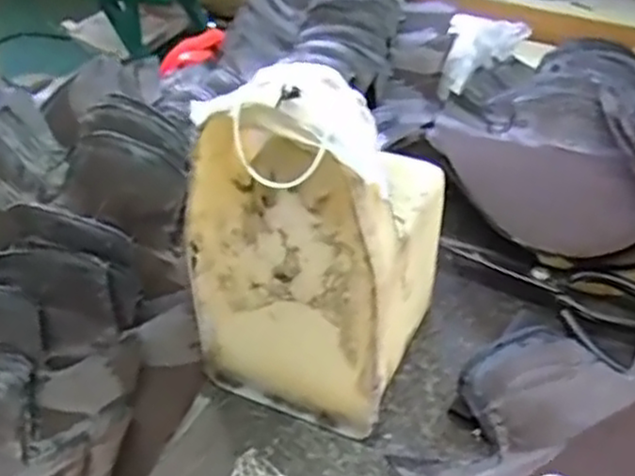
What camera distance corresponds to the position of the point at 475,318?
504 mm

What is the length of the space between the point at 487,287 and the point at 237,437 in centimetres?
20.5

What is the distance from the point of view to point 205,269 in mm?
412

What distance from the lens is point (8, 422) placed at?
436 mm

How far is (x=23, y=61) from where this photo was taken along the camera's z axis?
2391 millimetres

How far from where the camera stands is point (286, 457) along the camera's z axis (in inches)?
16.88

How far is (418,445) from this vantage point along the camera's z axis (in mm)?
430

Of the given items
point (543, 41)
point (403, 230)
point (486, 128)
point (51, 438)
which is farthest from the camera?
point (543, 41)

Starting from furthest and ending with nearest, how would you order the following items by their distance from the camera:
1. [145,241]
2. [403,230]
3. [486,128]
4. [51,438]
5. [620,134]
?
[486,128], [620,134], [145,241], [51,438], [403,230]

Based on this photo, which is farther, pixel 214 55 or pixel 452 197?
pixel 214 55

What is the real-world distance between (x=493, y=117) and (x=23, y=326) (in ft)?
1.294

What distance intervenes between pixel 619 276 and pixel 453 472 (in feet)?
0.593

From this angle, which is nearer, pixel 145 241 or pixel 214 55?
pixel 145 241

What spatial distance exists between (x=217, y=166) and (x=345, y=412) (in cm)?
16.9

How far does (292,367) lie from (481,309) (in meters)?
0.151

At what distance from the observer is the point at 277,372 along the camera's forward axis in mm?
444

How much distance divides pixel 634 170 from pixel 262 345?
0.285 m

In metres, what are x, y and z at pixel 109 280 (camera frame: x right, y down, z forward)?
(-0.129, 0.027, 0.460)

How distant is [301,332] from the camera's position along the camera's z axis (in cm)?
41.5

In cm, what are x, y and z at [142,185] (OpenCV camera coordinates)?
(-11.6, -3.5, 49.2)

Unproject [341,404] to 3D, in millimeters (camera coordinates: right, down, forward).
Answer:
(14, 97, 433)

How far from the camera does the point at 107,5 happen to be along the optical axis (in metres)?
1.720

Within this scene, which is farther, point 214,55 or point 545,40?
point 545,40
